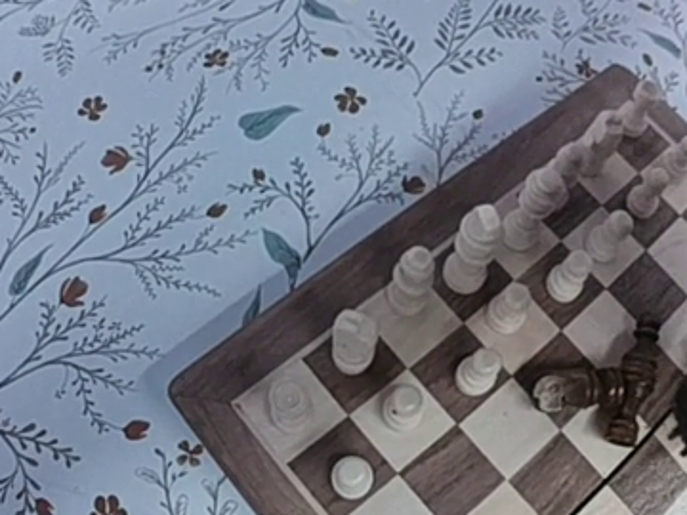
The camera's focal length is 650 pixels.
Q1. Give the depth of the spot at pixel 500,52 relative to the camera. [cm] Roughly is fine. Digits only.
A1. 36

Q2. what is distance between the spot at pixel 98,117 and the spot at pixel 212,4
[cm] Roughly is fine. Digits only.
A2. 10

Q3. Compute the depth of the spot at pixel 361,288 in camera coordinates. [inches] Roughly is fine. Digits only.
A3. 11

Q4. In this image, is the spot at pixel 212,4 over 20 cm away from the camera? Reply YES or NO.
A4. YES

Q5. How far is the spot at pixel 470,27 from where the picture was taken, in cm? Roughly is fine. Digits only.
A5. 36

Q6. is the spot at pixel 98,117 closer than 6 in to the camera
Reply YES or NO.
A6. NO

